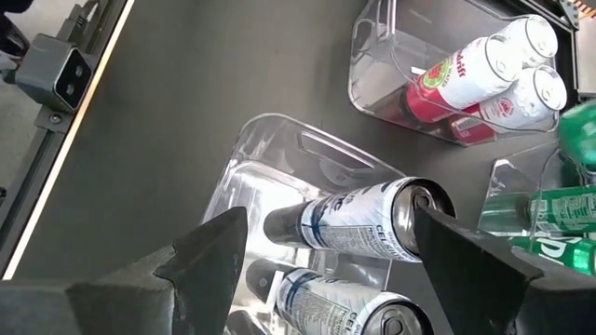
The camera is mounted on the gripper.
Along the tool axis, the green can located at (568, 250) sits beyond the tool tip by 18 cm.
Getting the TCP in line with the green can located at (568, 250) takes 28 cm right and 14 cm down.
